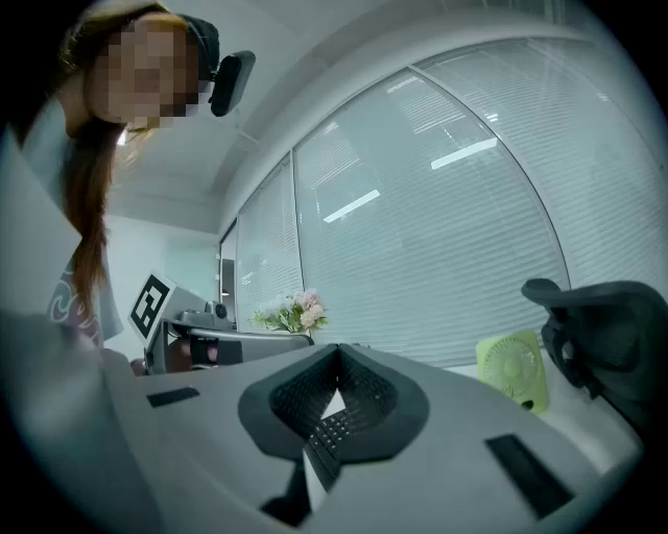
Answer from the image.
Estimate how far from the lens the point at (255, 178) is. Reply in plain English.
The range from the camera to the point at (255, 178) is 145.3 centimeters.

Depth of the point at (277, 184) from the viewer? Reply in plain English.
The point at (277, 184) lies at roughly 119.1 centimeters from the camera.

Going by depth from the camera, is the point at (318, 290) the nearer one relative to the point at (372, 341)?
no

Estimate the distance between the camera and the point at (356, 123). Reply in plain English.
Looking through the camera, the point at (356, 123) is about 72.2 centimeters away.

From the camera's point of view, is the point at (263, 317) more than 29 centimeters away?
yes

